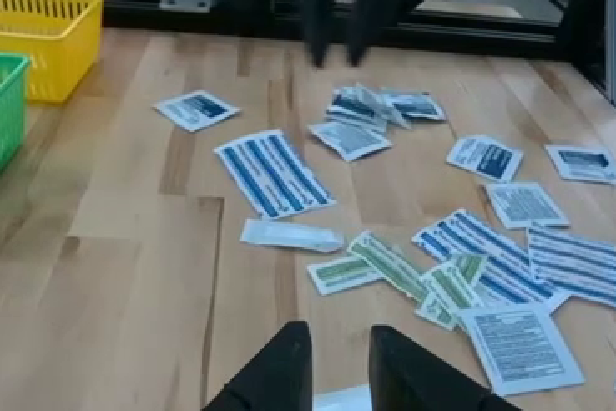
- Looking at the image, how far left or right of the fingertips is the blue-striped packet @ 281,187?
- 2.0 cm to the left
- From the tips of the fingers, how far forward along the approach axis is the blue-striped packet @ 281,187?
- ~25.7 cm
